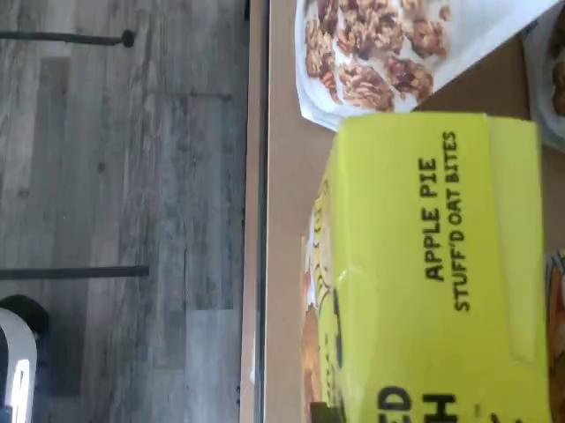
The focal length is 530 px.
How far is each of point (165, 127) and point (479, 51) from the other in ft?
3.033

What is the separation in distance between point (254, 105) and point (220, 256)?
0.289 meters

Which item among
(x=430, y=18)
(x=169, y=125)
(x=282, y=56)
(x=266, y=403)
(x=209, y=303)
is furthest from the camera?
(x=169, y=125)

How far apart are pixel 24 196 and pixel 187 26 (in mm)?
462

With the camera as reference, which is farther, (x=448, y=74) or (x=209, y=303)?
(x=209, y=303)

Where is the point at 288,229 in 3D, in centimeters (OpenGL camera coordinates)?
(-0.1, -0.4, -27.4)

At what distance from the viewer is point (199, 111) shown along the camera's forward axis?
1.051 m

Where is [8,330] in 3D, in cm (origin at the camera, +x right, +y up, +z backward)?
(-33.0, -12.9, -62.8)

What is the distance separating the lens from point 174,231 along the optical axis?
99.2cm

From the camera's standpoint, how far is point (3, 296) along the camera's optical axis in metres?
0.935

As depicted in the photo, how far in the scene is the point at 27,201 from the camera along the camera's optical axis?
977 mm

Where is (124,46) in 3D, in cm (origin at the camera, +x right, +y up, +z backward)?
(-33.1, 34.9, -106.7)

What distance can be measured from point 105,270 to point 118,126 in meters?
0.278

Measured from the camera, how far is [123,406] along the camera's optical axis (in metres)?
0.912

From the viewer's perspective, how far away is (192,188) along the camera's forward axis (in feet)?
3.328

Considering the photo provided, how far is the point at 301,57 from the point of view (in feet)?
0.889

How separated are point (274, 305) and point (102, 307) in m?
0.762

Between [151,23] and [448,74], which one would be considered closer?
[448,74]

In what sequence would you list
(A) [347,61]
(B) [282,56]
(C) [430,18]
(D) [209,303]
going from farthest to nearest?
(D) [209,303] > (B) [282,56] > (A) [347,61] > (C) [430,18]

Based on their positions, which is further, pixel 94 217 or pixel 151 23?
pixel 151 23

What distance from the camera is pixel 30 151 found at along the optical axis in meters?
0.999

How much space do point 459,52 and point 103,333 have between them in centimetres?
88.4

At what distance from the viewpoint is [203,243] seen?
39.07 inches
